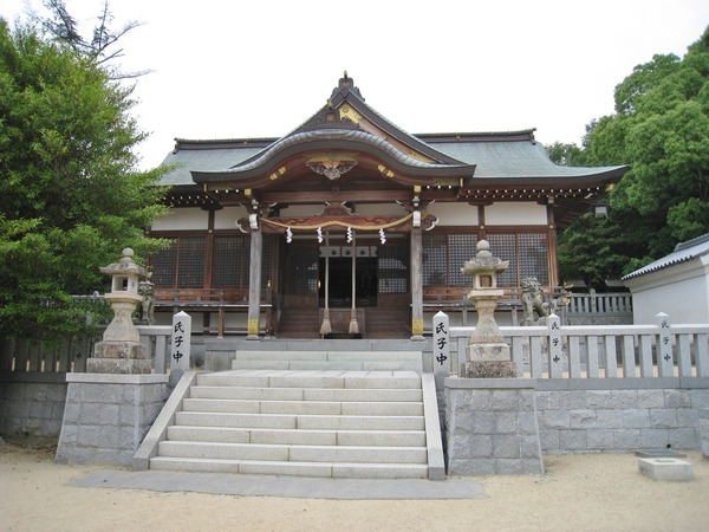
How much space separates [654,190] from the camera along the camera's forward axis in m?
18.9

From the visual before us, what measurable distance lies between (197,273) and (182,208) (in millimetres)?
1924

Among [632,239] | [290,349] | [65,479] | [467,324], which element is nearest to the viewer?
[65,479]

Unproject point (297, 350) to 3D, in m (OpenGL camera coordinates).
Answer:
(-1.21, -1.79, -10.90)

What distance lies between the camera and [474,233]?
13664 millimetres

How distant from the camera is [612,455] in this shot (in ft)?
24.4

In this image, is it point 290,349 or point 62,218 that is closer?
point 62,218

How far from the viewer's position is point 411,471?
6.27 meters

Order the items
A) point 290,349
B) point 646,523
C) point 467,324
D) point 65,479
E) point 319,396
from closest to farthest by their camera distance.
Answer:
point 646,523, point 65,479, point 319,396, point 290,349, point 467,324

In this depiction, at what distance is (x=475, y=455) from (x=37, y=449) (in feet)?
22.5

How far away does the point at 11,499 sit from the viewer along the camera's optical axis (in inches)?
222

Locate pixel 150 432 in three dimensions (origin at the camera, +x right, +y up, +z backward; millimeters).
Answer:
(-2790, -2273, -7055)

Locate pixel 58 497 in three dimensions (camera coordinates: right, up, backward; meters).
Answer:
(-3.27, -2.55, -5.69)

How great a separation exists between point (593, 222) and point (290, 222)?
1567 centimetres

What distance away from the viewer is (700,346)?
26.0 ft

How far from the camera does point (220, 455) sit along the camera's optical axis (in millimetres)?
6773

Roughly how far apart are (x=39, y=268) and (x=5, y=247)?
2.65 feet

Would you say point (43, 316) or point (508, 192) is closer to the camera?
point (43, 316)

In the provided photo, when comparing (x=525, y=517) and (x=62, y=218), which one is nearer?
(x=525, y=517)

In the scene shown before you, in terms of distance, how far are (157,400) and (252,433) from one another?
1.67m

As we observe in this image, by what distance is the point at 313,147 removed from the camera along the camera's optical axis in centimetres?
1134

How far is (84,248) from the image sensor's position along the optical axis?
7.89 meters

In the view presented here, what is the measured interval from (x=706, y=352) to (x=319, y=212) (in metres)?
9.20
